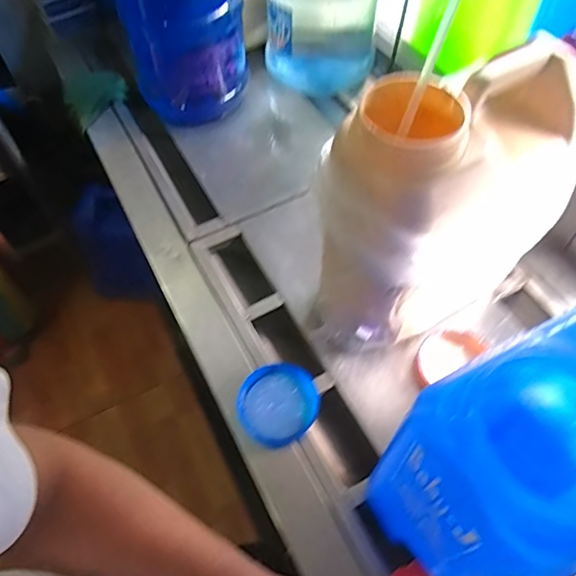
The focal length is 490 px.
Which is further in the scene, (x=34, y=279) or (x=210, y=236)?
(x=34, y=279)

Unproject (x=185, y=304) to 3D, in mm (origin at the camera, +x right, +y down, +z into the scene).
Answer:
(-195, 31, 928)

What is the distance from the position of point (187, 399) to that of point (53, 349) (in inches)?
19.29

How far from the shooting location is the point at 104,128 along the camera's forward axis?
4.003ft

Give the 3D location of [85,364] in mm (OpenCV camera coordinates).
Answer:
(-658, 248, 1573)

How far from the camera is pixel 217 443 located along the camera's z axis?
1.439 m

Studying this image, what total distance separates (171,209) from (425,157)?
71.7 cm

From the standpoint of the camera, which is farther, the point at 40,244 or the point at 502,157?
the point at 40,244

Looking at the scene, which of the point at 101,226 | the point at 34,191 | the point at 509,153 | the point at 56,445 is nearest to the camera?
the point at 56,445

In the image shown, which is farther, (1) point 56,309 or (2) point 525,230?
(1) point 56,309

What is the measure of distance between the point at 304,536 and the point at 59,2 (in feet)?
5.130

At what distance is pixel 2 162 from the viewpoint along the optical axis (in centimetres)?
134.6

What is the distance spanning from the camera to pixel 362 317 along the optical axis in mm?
765

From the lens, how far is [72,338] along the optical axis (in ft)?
5.229

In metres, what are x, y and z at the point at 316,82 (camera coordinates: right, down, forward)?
(0.076, -0.552, 1.333)

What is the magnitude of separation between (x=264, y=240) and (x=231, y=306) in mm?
170

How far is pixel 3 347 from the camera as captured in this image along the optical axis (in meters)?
1.560

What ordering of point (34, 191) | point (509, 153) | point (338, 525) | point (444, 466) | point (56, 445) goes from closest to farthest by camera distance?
1. point (56, 445)
2. point (444, 466)
3. point (509, 153)
4. point (338, 525)
5. point (34, 191)

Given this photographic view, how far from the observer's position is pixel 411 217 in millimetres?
558

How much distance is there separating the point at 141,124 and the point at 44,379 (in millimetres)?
878

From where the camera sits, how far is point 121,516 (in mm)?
380

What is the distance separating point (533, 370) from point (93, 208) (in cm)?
132.8

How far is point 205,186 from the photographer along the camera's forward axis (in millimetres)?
1127
